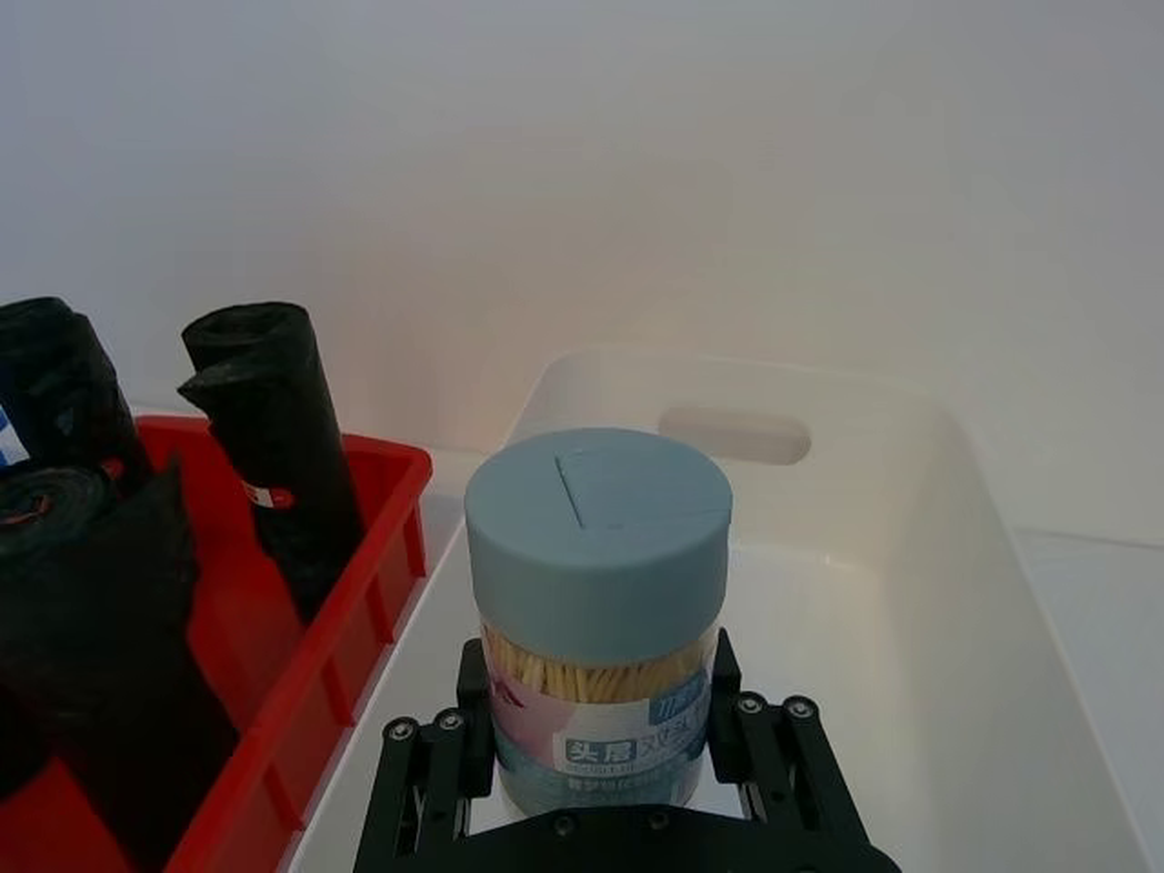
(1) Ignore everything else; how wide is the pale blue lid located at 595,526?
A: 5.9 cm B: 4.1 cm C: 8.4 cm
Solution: B
